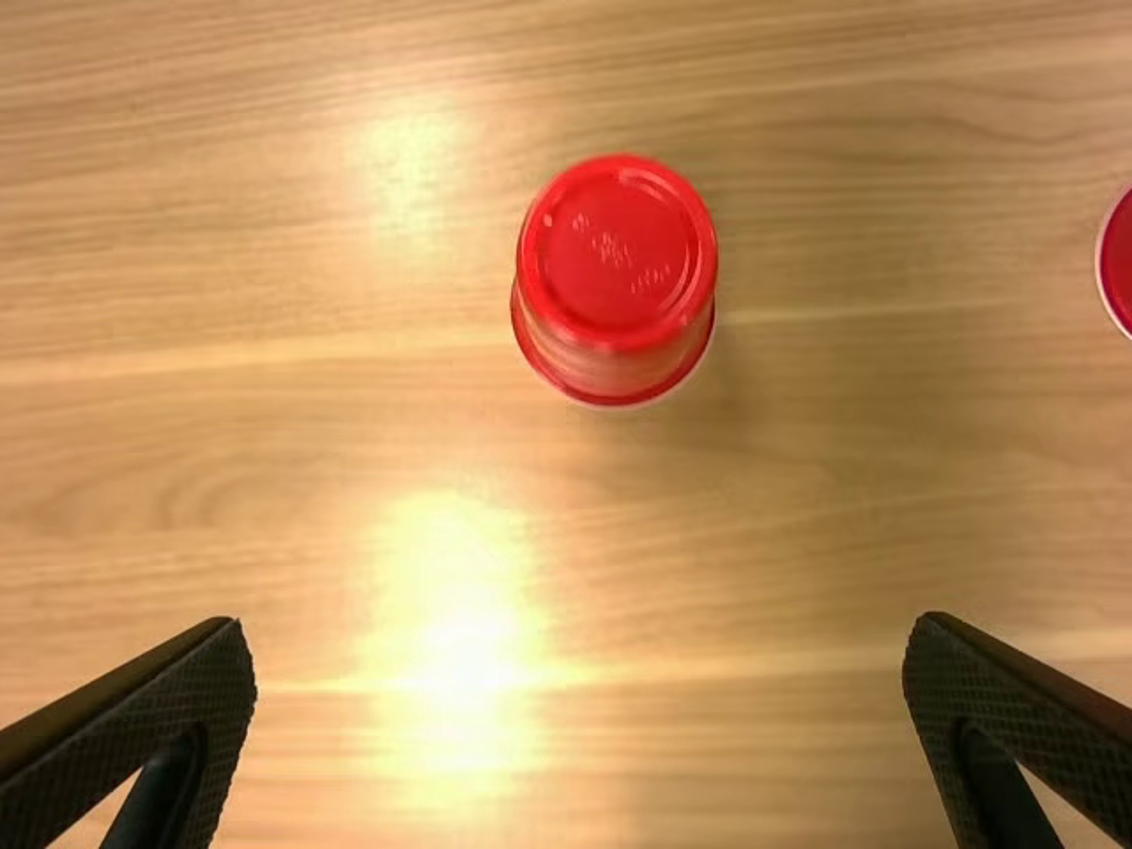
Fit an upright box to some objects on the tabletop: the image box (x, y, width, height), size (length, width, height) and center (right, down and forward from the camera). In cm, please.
1. red plastic cup: [511, 156, 207, 249], [7.6, 6.3, 11.2], [1.7, -4.6, 27.0] cm

